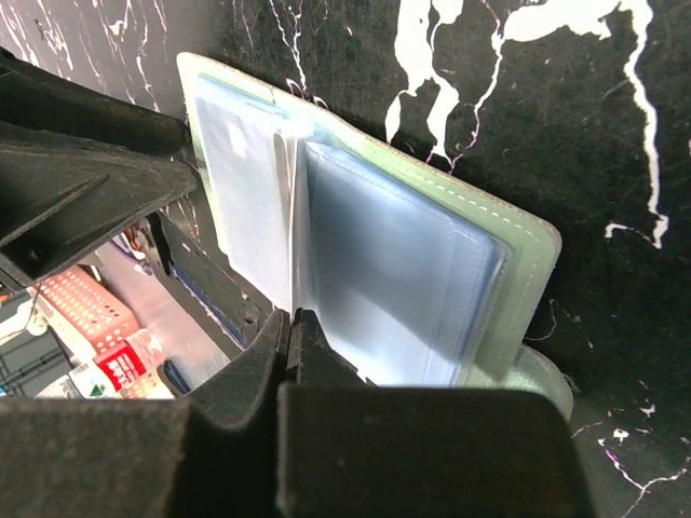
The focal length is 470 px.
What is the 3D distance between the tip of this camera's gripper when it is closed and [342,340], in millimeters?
31

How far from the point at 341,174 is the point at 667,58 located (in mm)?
80

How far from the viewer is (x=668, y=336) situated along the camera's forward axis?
99mm

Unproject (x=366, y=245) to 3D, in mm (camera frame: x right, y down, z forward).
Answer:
(6, -4, 143)

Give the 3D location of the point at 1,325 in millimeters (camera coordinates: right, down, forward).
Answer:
(-941, 182, 1212)

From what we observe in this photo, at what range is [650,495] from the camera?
0.124 meters

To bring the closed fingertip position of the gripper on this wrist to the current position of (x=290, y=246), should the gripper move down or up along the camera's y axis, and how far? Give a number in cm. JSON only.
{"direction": "up", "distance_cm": 2.3}

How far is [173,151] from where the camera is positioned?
0.747 ft

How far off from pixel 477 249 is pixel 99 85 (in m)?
0.289

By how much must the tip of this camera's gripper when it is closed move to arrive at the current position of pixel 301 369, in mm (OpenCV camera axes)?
(8, 3, -56)

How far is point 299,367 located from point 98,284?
0.817m

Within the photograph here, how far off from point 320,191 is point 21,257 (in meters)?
0.132

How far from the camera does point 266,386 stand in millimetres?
83

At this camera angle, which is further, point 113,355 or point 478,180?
point 113,355

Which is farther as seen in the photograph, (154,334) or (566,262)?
(154,334)

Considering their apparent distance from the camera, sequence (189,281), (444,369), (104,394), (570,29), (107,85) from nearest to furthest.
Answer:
(570,29) → (444,369) → (107,85) → (189,281) → (104,394)

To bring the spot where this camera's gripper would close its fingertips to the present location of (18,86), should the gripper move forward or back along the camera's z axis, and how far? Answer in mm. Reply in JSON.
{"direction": "forward", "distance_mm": 36}

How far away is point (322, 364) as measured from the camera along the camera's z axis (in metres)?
0.095

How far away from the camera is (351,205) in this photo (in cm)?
14.0

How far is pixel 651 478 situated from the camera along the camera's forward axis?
0.397ft

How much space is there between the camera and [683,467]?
0.369 feet

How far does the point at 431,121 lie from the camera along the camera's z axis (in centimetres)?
11.7

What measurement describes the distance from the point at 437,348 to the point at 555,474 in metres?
0.107

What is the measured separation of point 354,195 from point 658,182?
2.90 inches

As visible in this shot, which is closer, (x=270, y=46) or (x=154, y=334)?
(x=270, y=46)

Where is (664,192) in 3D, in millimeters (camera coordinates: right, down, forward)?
(57, -12, 87)

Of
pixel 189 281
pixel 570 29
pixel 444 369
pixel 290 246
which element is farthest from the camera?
pixel 189 281
